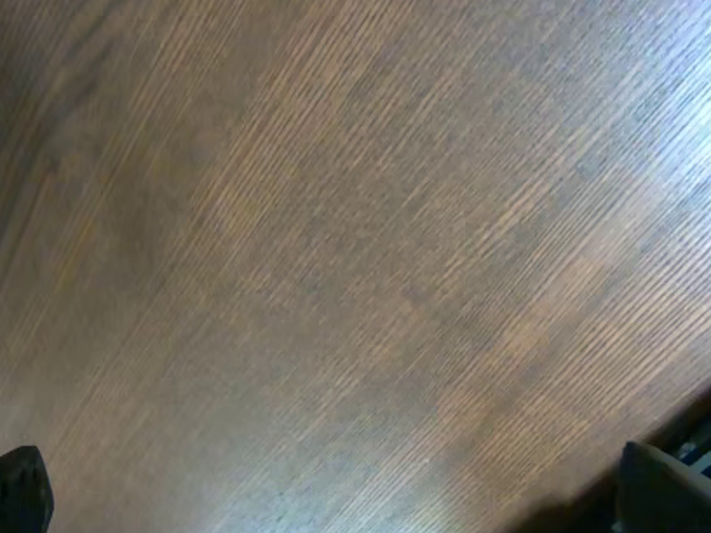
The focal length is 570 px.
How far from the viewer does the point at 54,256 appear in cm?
28.6

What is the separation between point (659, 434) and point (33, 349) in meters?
0.33

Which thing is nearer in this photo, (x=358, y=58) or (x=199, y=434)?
(x=358, y=58)

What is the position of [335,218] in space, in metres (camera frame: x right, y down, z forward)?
(-0.010, -0.022, 0.264)

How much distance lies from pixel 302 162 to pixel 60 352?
6.98 inches

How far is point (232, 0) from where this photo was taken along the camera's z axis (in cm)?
23.6

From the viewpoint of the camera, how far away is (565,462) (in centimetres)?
29.5

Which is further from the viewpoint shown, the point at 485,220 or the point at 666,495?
the point at 485,220

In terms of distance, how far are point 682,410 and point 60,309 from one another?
1.050 ft

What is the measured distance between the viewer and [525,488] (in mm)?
303

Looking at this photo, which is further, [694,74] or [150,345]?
[150,345]

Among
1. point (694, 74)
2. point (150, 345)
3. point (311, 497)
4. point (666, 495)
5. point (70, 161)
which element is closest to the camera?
point (666, 495)

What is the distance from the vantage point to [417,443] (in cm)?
30.0

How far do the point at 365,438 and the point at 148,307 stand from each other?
13.4cm

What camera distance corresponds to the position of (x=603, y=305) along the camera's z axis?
0.27 metres

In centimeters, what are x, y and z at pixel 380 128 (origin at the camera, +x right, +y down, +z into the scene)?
(1.1, -6.0, 24.8)

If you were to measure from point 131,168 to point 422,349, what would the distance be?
0.546ft

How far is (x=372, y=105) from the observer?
0.24 meters

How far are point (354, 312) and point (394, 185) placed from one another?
2.59 inches

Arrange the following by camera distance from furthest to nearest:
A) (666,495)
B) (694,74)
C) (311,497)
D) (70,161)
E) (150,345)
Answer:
(311,497) → (150,345) → (70,161) → (694,74) → (666,495)

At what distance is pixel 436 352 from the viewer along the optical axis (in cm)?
28.2

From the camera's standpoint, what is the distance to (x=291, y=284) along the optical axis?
10.92 inches

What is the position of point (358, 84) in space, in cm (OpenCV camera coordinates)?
(0.1, -7.8, 24.3)
